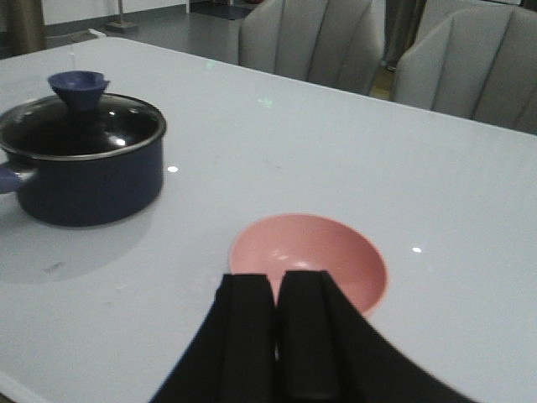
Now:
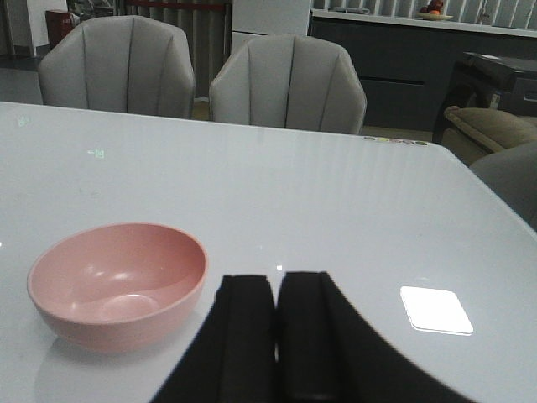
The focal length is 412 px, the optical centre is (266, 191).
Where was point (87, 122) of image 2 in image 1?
[277, 90]
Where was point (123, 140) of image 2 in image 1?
[308, 114]
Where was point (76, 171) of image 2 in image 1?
[265, 141]
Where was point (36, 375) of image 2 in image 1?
hidden
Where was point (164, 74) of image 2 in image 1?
[352, 41]
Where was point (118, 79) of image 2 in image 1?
[307, 42]
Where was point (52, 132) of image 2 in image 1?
[247, 96]
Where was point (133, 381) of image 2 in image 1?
hidden
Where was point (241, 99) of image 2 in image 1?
[430, 77]
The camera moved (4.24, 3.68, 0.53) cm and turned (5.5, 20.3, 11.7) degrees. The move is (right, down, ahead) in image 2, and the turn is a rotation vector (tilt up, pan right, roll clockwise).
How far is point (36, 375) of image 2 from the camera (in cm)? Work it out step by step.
Same point in image 1: hidden, so can't triangulate
Depth by eye ≈ 30.3 cm
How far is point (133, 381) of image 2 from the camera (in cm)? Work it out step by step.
Same point in image 1: hidden, so can't triangulate
Depth by eye ≈ 30.7 cm
